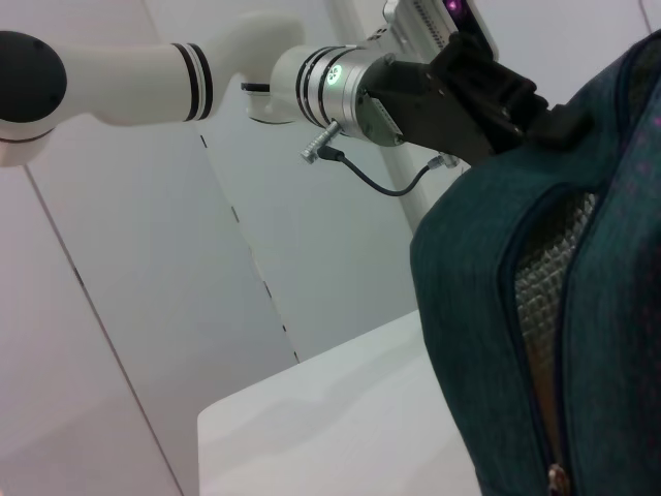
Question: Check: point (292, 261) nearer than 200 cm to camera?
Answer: Yes

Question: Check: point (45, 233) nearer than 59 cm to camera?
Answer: No

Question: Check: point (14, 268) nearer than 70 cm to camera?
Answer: No

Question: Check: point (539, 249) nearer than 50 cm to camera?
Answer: Yes

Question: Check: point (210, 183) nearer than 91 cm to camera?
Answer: No

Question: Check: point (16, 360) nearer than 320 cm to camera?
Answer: Yes

